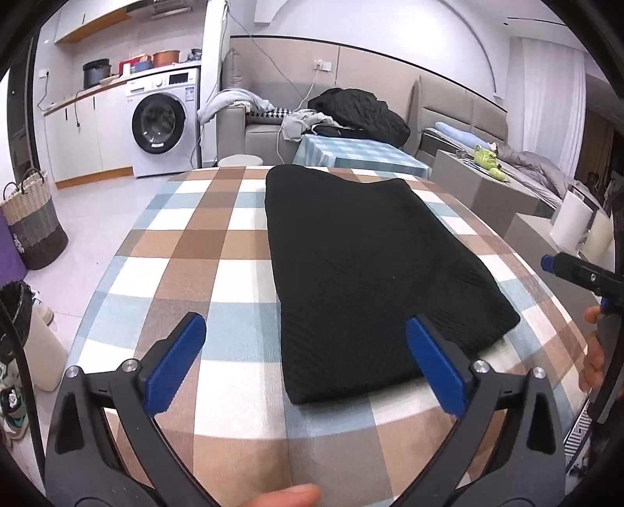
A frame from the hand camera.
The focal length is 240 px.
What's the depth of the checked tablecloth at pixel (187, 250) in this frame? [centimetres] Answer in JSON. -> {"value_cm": 31.2}
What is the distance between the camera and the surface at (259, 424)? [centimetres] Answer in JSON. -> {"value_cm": 15.1}
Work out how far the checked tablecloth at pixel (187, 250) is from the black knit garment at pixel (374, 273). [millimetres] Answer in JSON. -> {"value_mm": 252}
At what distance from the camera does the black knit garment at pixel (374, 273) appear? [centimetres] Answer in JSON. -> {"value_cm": 28.1}
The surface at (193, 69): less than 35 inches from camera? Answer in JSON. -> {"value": false}
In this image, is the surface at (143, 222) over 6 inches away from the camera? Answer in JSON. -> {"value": true}
